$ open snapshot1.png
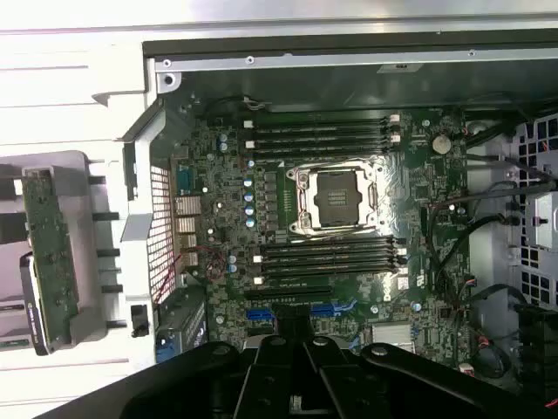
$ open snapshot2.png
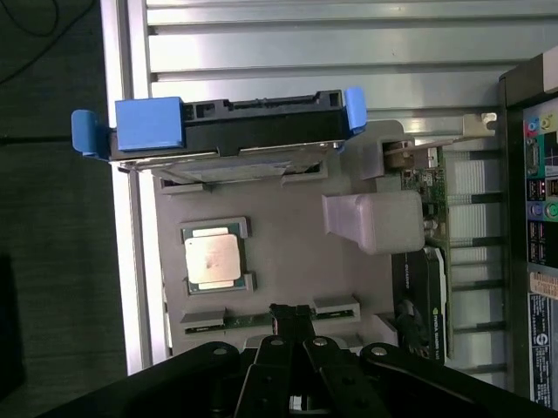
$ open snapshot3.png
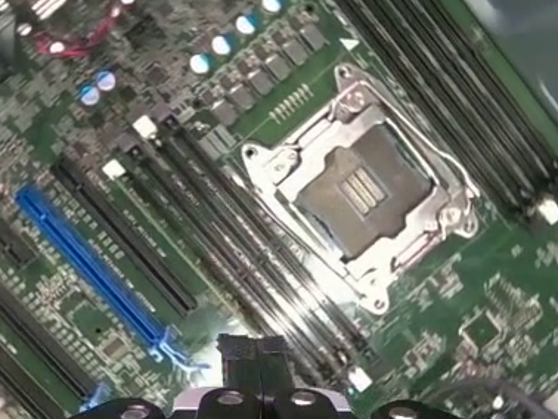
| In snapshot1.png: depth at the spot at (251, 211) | 350 mm. |
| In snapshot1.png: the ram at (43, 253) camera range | 300 mm. |
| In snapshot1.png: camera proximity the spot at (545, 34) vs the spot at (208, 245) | The spot at (545, 34). |
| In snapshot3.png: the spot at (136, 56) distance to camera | 250 mm. |
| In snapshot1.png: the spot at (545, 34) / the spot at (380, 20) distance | 191 mm. |
